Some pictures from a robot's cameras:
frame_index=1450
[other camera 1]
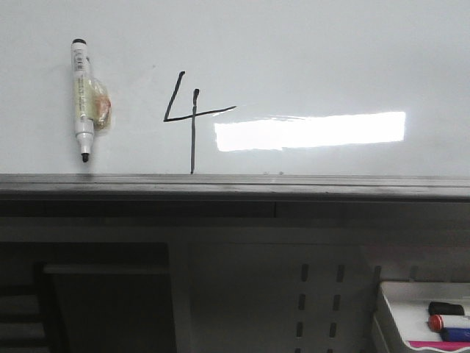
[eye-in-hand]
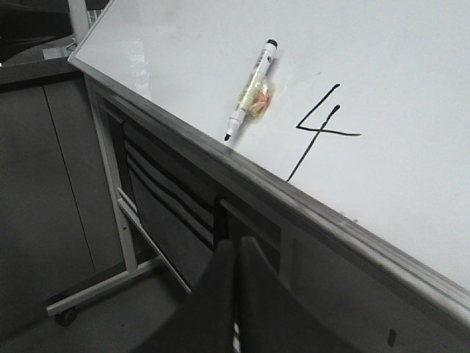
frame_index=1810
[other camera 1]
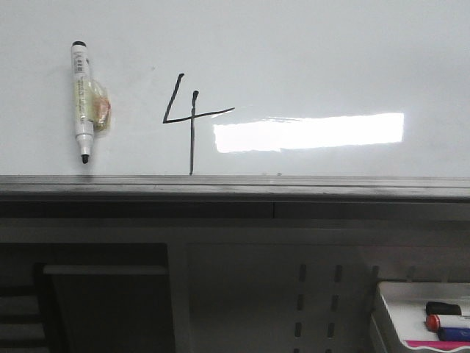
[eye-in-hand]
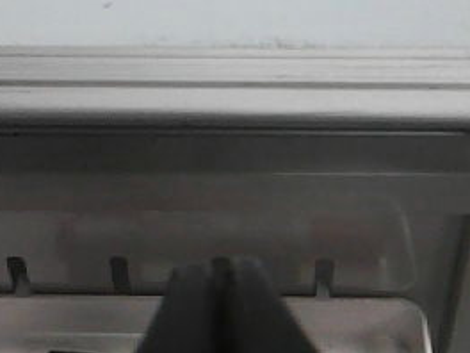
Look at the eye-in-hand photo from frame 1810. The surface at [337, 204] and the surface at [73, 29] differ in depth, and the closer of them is the surface at [73, 29].
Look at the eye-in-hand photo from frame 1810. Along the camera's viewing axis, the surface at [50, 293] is 14 inches out.
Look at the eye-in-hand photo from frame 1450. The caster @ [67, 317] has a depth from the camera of 49 inches.
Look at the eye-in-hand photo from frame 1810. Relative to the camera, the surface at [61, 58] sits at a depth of 9 inches.
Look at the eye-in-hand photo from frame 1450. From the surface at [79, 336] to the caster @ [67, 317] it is 3 inches.
